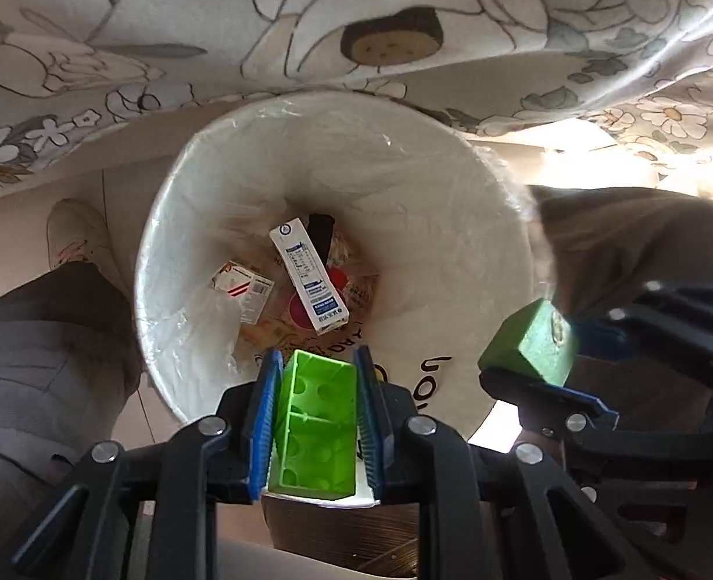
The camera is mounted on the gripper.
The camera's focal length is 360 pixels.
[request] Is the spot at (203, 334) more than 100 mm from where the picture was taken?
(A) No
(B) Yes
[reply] B
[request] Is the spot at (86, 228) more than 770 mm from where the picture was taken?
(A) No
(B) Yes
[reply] A
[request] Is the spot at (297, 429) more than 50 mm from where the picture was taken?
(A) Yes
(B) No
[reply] A
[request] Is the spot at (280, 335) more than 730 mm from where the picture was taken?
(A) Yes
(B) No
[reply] B
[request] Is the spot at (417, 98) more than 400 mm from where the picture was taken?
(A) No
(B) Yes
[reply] A
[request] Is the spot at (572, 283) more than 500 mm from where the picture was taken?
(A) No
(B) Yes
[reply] A
